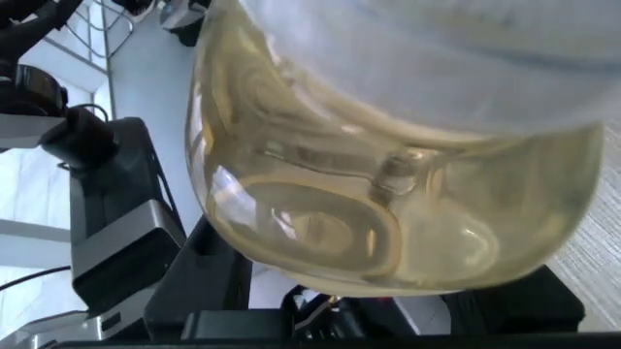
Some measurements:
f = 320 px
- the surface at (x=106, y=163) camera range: 46.5 cm
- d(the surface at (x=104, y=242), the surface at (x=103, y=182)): 9.9 cm
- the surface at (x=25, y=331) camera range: 36.5 cm
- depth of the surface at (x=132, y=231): 39.2 cm
